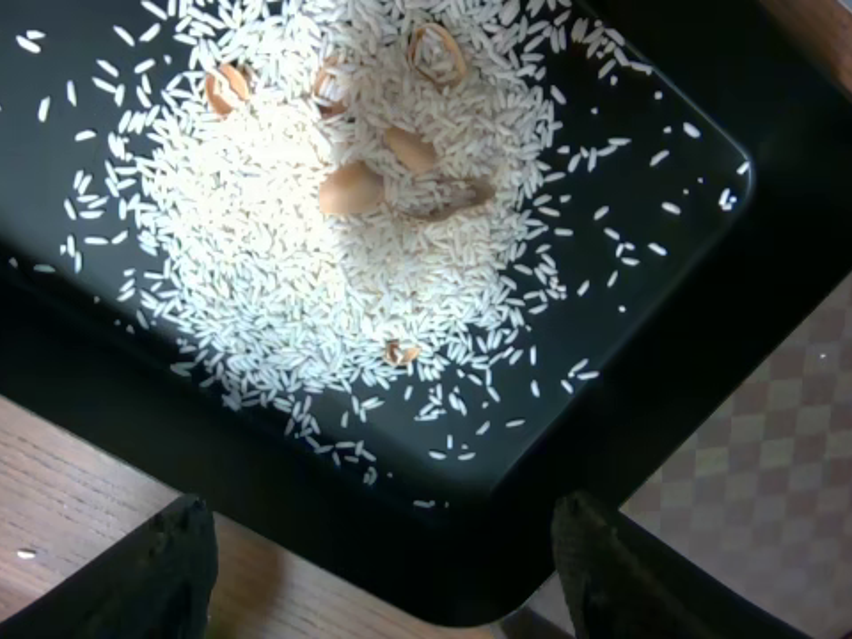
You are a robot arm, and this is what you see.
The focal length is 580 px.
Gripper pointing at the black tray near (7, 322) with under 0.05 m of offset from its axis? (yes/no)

no

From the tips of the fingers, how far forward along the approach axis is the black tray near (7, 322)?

about 0.081 m

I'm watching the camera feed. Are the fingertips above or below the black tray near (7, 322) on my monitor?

below

